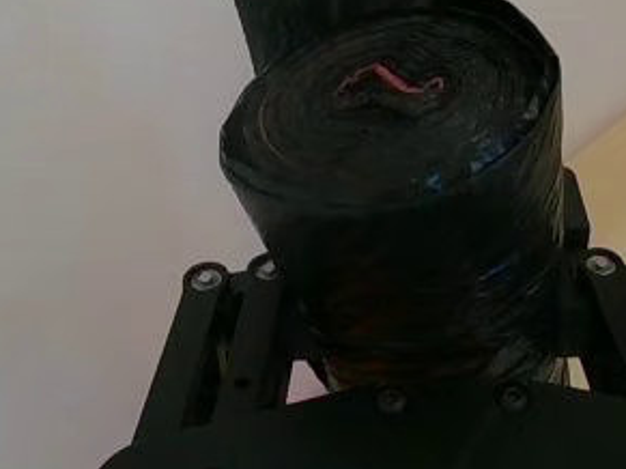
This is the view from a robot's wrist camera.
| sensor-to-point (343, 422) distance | 4.7 in |
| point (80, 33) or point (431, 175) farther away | Point (80, 33) |
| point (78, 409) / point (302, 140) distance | 9.2 in |
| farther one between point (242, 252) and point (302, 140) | Point (242, 252) |
